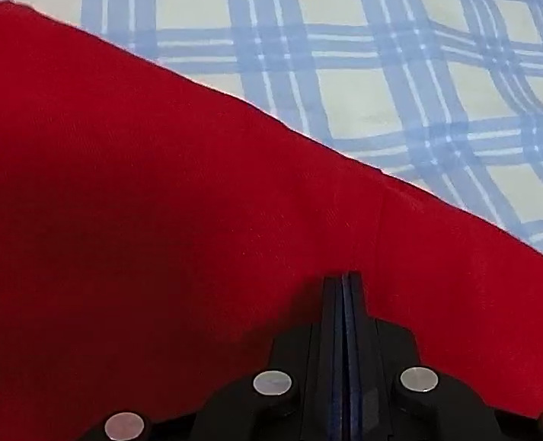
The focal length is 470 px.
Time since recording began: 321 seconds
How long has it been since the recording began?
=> 321 seconds
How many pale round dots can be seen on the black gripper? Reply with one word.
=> Three
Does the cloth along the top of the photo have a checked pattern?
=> Yes, it has a checked pattern of blue and pale bands.
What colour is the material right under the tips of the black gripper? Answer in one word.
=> Red
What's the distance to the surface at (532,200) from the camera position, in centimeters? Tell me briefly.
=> Close to 16.1 centimeters.
